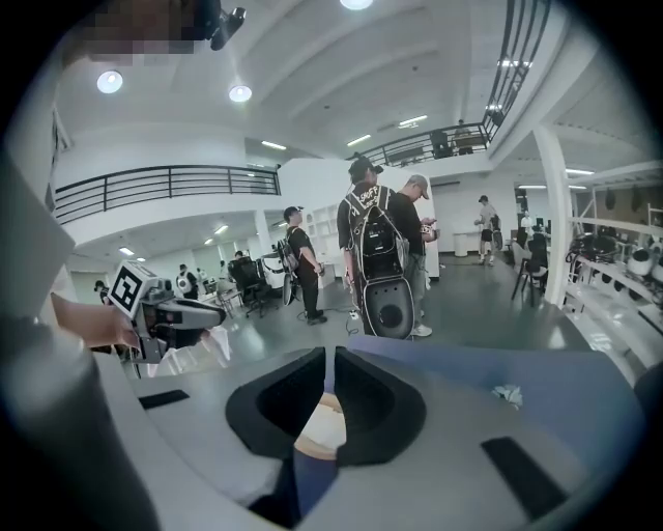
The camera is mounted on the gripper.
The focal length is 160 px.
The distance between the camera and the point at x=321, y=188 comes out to 3.45 m.
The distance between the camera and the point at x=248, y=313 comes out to 2.88 m.
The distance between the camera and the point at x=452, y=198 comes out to 3.85 m.
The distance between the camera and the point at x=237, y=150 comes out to 3.42 m.
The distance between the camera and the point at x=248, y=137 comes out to 3.69 m.
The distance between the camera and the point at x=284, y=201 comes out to 4.21 m.
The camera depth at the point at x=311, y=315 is 2.36 m.
